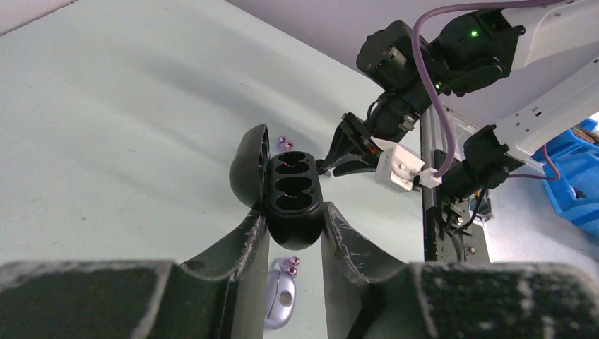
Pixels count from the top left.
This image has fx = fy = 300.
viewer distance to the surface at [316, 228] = 124 millimeters
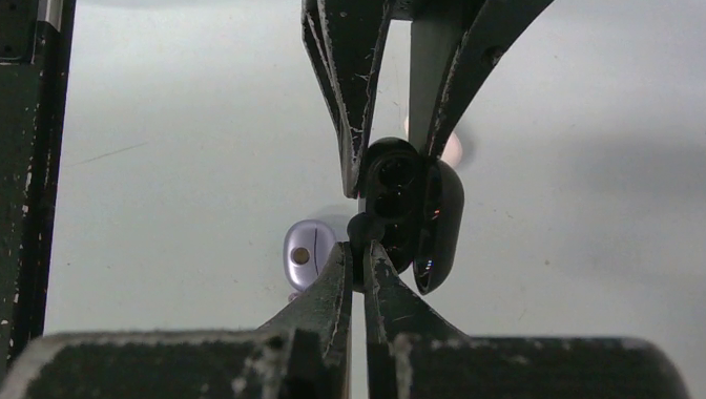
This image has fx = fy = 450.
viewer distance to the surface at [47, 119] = 414 millimeters
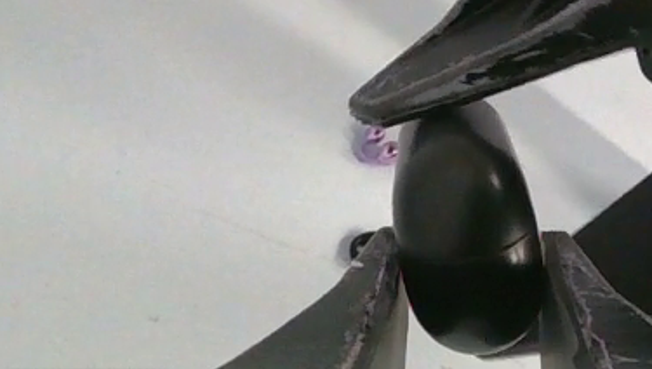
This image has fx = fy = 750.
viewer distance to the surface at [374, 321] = 100 millimeters
